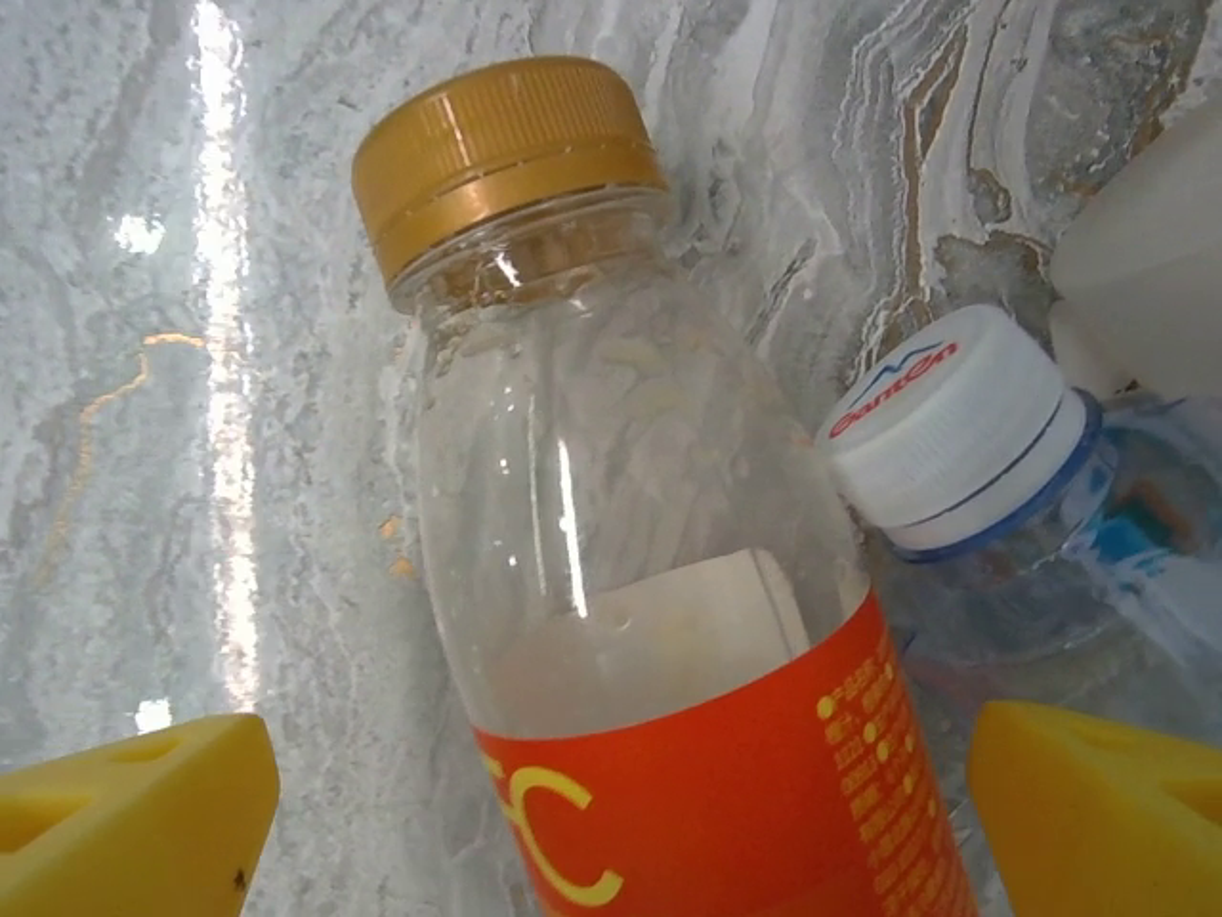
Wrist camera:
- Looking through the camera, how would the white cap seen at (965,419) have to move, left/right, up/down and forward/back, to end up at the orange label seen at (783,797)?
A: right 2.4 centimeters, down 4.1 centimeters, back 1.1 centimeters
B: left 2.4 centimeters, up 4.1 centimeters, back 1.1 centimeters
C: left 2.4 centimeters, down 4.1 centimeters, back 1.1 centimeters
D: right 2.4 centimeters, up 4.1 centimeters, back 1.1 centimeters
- C
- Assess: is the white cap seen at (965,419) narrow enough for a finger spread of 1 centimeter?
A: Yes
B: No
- B
